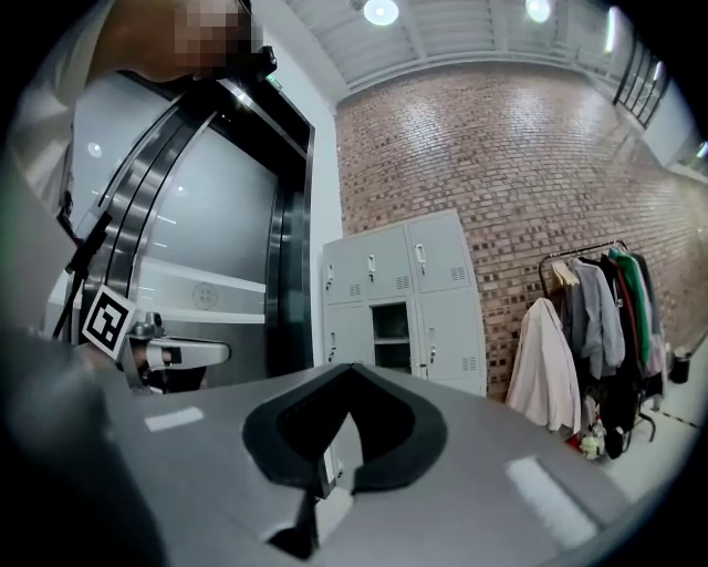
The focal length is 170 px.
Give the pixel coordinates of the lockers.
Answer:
(404, 294)

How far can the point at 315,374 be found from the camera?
0.281 feet

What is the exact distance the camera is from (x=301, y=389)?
0.222 feet

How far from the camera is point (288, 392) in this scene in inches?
2.47
